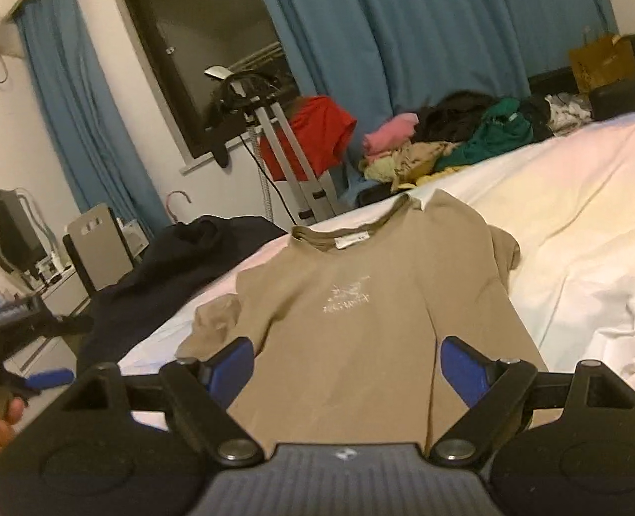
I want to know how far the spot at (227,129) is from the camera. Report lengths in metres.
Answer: 1.73 m.
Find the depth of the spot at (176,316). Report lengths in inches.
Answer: 25 in.
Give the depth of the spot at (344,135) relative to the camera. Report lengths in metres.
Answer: 1.25 m.
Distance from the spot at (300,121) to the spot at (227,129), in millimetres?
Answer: 627 mm.
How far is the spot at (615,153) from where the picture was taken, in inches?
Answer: 17 in.
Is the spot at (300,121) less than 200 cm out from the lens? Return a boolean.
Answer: True
